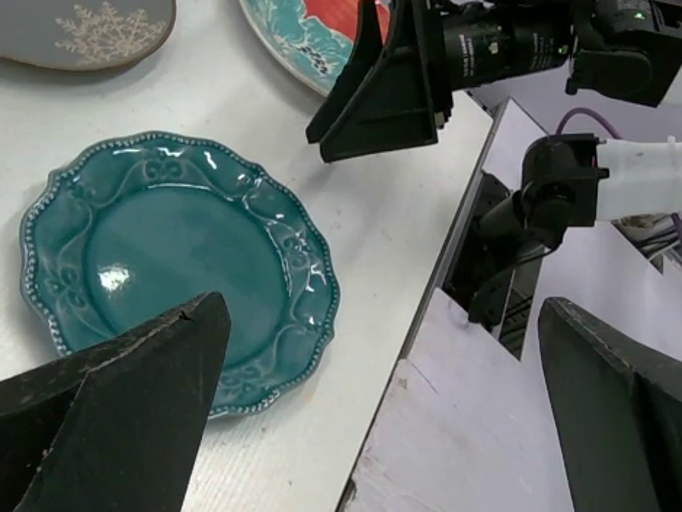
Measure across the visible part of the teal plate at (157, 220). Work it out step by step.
Physical size ≈ 20.1 cm
Opposite edges: (33, 205), (332, 328)
Size in pixels = √((332 - 33)² + (328 - 205)²) = 323 px
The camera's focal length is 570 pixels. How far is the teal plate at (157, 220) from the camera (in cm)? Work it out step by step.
Distance from the camera = focal length × physical size / size in pixels = 570 × 20.1 / 323 = 35.5 cm
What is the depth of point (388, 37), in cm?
36.7
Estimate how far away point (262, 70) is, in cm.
53.0
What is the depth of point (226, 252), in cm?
40.8
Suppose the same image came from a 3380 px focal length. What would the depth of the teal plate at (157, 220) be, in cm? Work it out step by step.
Distance from the camera = focal length × physical size / size in pixels = 3380 × 20.1 / 323 = 210.3 cm
